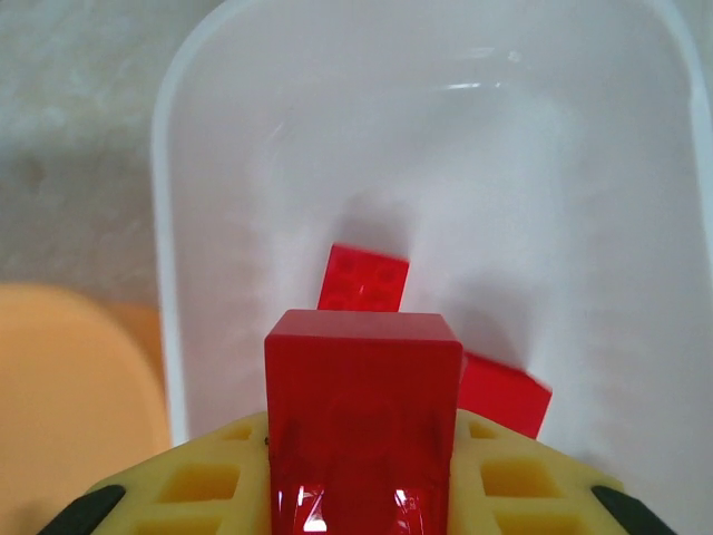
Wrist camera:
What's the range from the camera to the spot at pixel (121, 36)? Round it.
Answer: 21 centimetres
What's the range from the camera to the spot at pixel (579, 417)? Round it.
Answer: 18 centimetres
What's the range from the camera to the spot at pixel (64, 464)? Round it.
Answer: 20 centimetres
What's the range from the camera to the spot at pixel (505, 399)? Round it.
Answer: 16 centimetres
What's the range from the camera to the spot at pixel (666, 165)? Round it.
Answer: 18 centimetres
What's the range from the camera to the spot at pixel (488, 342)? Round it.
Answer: 19 centimetres
